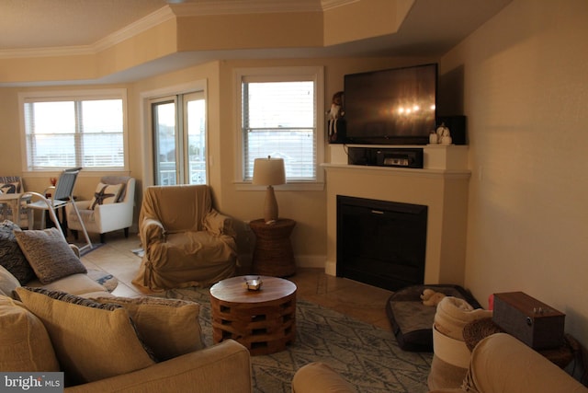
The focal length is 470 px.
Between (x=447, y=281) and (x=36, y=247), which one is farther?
(x=447, y=281)

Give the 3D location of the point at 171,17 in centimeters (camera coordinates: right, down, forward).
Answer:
(-119, -173, 452)

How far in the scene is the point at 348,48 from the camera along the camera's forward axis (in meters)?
4.38

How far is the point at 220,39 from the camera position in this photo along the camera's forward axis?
4426mm

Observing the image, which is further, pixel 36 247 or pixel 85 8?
pixel 85 8

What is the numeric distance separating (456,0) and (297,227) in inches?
110

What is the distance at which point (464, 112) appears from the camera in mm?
4008

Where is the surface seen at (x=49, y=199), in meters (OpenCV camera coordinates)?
(-3.10, 0.03, 5.91)

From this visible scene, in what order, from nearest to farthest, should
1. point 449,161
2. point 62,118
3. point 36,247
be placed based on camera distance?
point 36,247
point 449,161
point 62,118

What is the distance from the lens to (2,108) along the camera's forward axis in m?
7.00

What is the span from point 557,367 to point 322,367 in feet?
2.43

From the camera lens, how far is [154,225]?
436cm

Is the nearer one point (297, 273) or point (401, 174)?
point (401, 174)

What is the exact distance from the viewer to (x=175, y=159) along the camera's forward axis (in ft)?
20.2

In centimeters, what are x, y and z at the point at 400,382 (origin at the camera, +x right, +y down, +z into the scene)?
(60, 105, 265)

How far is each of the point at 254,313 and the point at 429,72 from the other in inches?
95.7

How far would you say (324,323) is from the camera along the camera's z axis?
3494 mm

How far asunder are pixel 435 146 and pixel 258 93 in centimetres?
204

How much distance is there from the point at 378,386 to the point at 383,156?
2.13 metres

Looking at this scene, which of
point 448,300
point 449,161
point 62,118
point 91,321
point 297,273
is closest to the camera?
point 91,321

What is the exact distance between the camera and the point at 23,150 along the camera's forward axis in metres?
7.03

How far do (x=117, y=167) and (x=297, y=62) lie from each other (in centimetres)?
339

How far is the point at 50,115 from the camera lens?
697 cm
